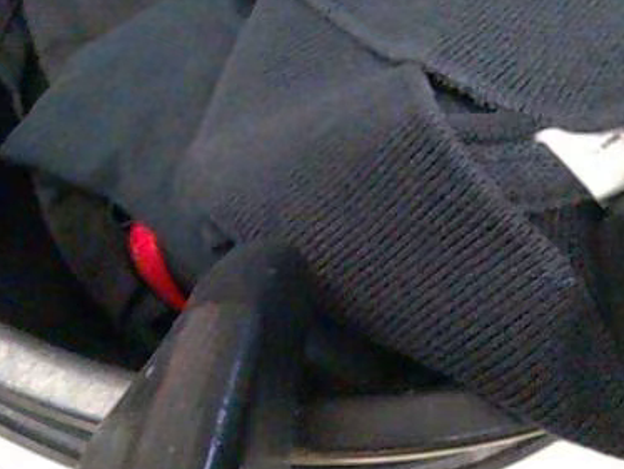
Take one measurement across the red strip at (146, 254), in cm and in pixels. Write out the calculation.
True size ≈ 3.3 cm
Edges: (131, 223), (173, 307)
Apparent size = √((173 − 131)² + (307 − 223)²) = 94 px
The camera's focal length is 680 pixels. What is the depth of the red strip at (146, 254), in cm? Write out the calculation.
Distance from the camera = focal length × true size ÷ apparent size = 680 × 3.3 ÷ 94 = 23.9 cm
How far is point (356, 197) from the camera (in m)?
0.107
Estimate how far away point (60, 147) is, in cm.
21.2
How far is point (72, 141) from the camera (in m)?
0.211
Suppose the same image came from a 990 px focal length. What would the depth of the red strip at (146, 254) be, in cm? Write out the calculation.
Distance from the camera = focal length × true size ÷ apparent size = 990 × 3.3 ÷ 94 = 34.8 cm
